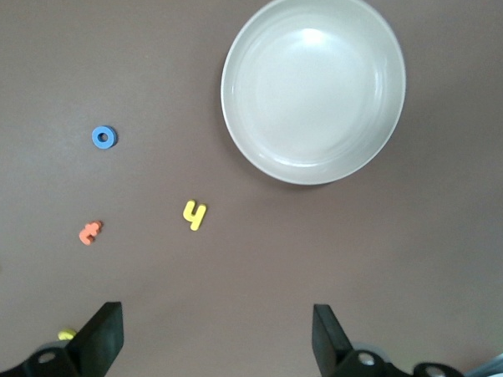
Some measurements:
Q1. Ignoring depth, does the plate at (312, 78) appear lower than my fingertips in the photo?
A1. no

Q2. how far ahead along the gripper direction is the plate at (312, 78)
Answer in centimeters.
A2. 21.4

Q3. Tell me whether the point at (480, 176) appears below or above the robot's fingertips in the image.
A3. above

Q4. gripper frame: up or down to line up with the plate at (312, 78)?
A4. up

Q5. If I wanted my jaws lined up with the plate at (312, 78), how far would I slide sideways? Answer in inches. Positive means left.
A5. -3.6

